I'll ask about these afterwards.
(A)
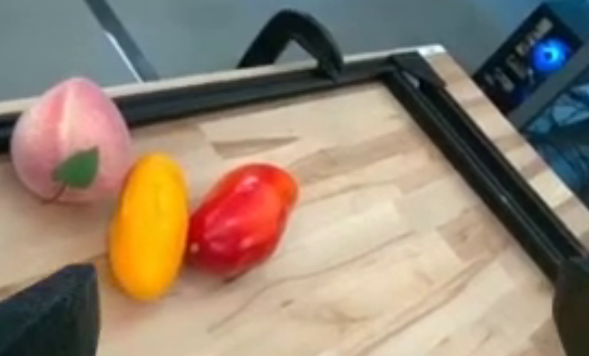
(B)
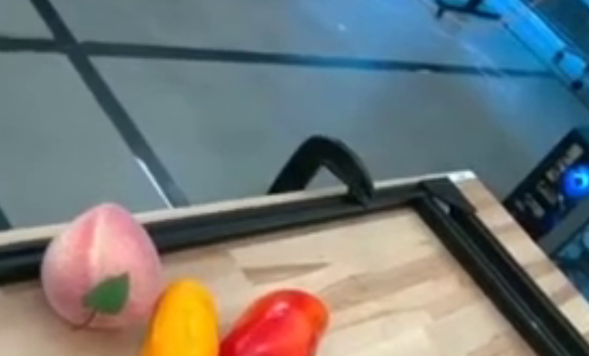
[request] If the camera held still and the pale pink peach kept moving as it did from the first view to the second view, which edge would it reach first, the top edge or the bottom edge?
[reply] the bottom edge
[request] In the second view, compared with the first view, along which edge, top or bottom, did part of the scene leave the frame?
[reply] bottom
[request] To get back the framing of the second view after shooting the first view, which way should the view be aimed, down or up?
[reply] up
